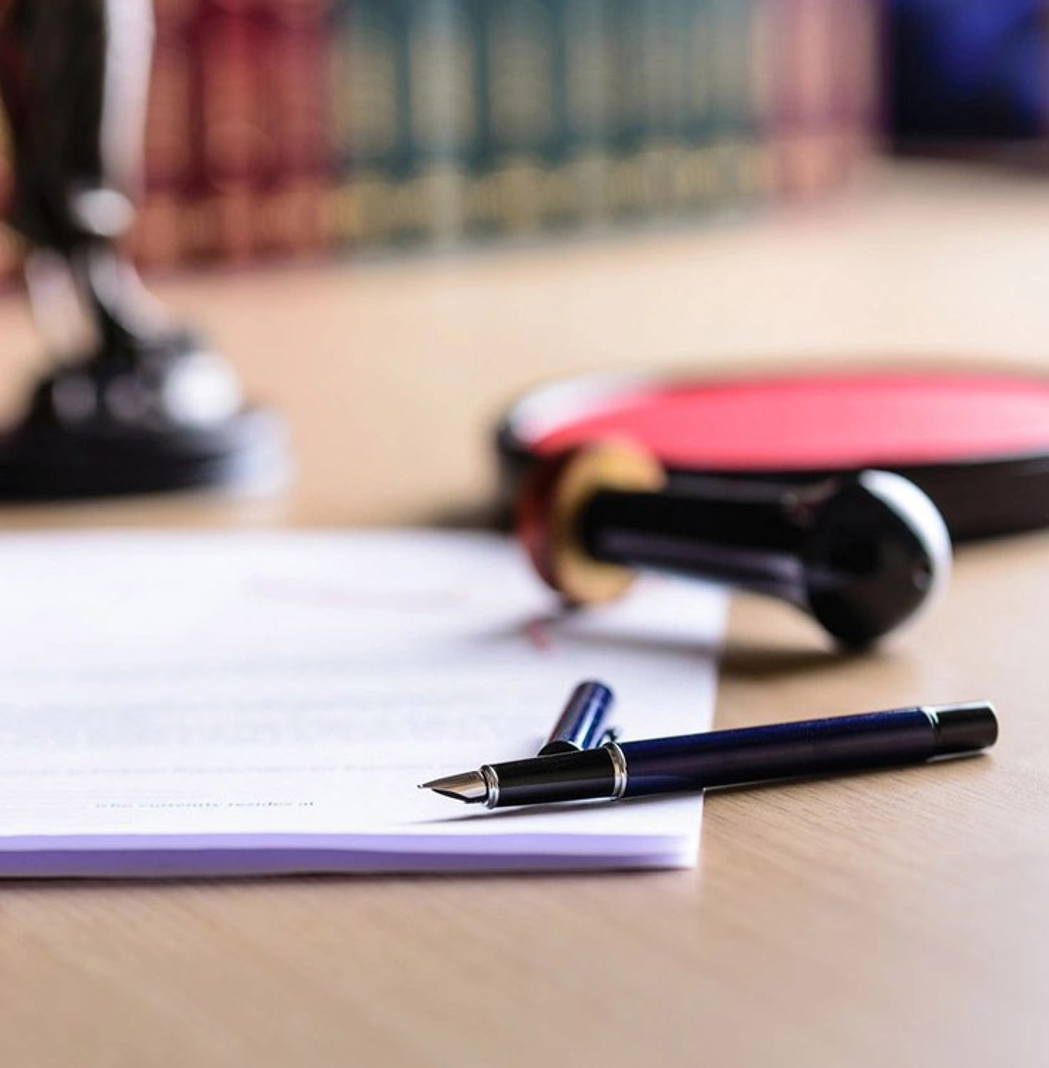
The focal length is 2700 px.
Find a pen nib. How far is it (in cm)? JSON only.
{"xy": [460, 787], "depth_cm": 53.7}
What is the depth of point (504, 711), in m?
0.61
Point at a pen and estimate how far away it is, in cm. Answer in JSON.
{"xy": [728, 757], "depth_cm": 55.5}
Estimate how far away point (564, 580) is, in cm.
70.4
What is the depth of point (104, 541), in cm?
81.9
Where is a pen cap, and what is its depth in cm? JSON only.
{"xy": [581, 720], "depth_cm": 57.8}
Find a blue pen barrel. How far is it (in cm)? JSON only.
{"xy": [779, 751], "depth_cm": 55.9}
